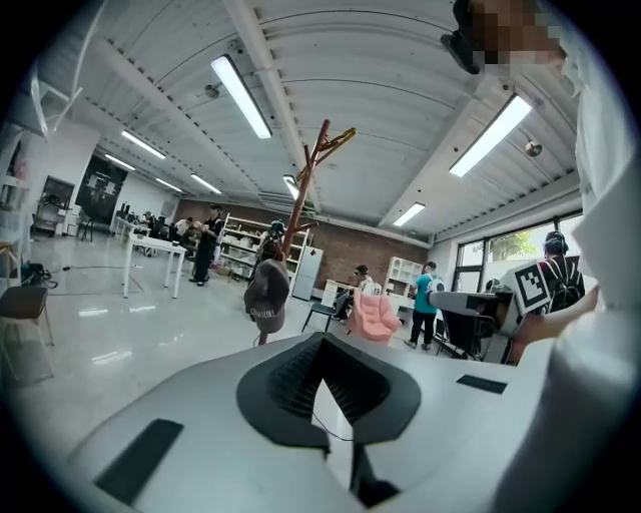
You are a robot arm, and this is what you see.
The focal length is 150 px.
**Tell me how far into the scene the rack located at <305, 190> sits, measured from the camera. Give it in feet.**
Approximately 1.9 feet.

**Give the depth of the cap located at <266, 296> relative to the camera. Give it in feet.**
Approximately 1.5 feet.

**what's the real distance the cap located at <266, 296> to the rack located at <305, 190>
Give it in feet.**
Approximately 1.4 feet.

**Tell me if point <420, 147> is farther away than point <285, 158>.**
Nope.

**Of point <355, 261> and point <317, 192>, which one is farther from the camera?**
Point <355, 261>.

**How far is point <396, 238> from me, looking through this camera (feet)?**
Approximately 14.3 feet.

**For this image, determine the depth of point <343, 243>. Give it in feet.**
Approximately 15.1 feet.

